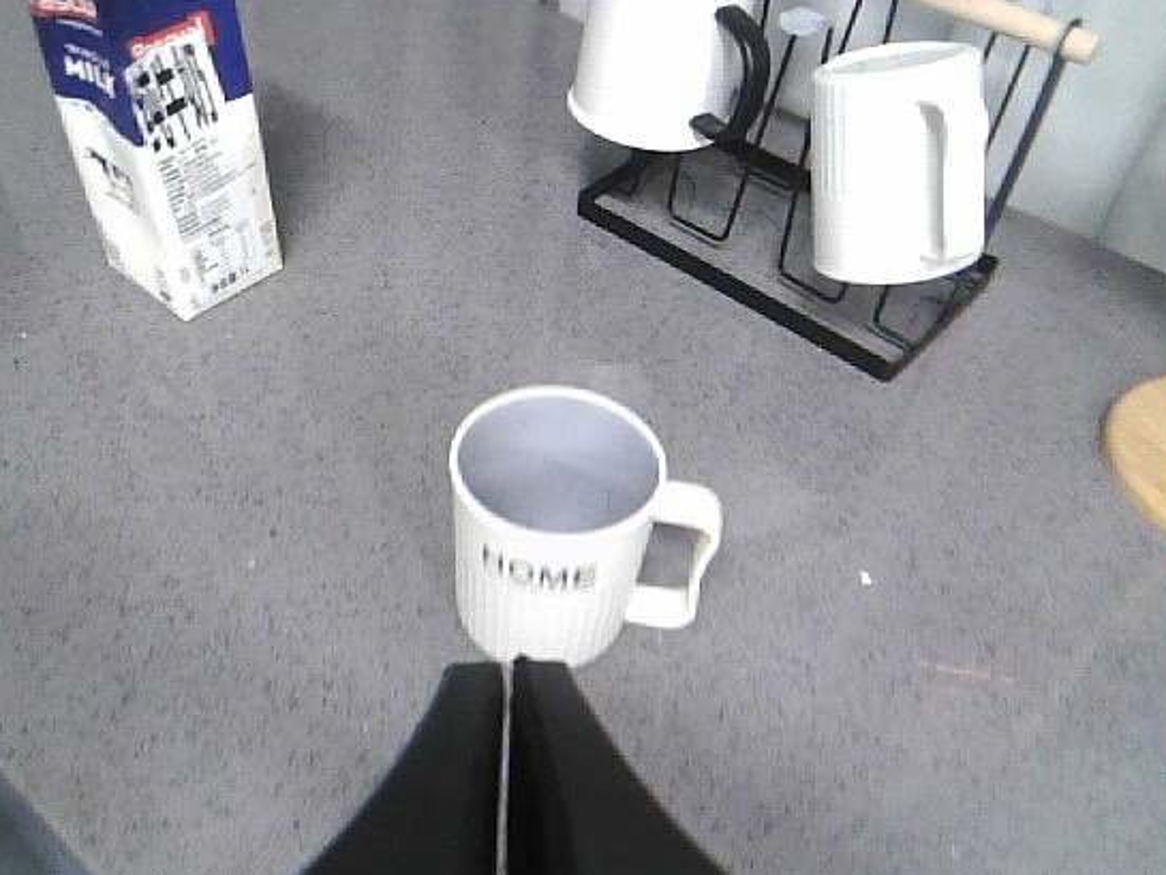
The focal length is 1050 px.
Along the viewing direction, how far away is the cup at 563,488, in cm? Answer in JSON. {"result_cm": 43.1}
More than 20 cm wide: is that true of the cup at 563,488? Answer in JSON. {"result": false}
